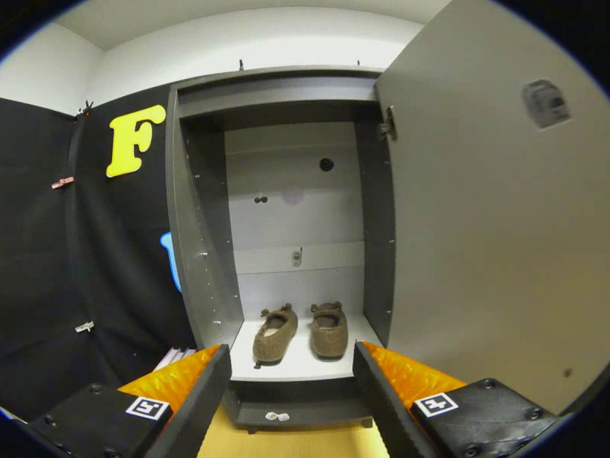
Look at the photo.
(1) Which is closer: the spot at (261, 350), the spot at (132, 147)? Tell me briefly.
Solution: The spot at (261, 350) is the nearer one.
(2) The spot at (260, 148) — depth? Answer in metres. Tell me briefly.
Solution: Roughly 0.640 m from the viewpoint.
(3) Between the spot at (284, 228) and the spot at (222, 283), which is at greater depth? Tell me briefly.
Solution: The spot at (284, 228) is the more distant one.
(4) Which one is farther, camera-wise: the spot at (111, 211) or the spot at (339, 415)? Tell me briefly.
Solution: The spot at (111, 211) is the more distant one.
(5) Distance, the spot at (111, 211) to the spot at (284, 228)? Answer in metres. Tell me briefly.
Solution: Just about 0.699 m.
